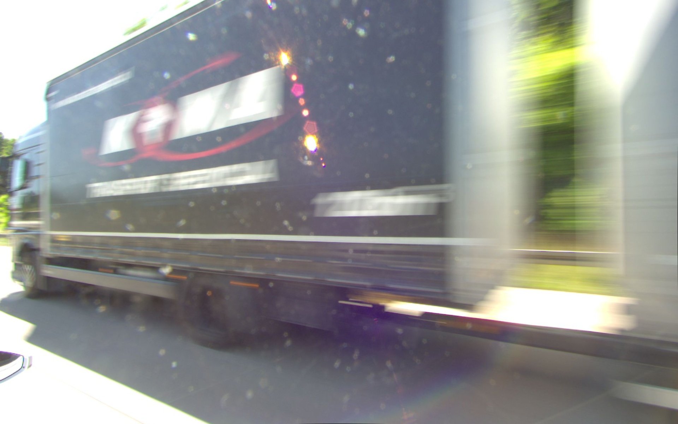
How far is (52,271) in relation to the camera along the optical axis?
637 centimetres

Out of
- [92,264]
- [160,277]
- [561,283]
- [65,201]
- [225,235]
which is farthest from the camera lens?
[561,283]

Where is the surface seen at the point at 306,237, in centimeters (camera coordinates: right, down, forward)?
(-31, 17, 321)

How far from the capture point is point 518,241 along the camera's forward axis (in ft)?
7.32

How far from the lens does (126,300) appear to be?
660 centimetres

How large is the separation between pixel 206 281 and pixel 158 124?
2.06 metres

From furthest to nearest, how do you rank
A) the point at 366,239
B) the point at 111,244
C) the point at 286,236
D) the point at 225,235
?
1. the point at 111,244
2. the point at 225,235
3. the point at 286,236
4. the point at 366,239

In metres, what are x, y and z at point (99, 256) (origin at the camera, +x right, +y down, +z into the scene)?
(-3.65, 0.55, 5.26)

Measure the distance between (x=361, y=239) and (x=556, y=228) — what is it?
9.83 metres

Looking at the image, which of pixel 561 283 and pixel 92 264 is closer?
pixel 92 264

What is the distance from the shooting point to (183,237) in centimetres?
419

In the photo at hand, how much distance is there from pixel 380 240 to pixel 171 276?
311 centimetres

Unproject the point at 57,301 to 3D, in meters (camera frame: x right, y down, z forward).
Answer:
(-5.15, 1.46, 6.32)

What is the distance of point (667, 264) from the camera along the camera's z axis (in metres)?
3.51

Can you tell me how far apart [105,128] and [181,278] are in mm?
2616

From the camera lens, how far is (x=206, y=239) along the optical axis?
3975mm

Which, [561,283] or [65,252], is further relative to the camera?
[561,283]

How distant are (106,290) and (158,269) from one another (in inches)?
81.9

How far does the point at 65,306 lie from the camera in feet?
20.2

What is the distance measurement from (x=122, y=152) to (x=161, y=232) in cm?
148

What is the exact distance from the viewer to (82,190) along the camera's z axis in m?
5.61

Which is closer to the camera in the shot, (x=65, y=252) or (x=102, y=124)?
(x=102, y=124)

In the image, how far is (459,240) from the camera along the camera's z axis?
241cm
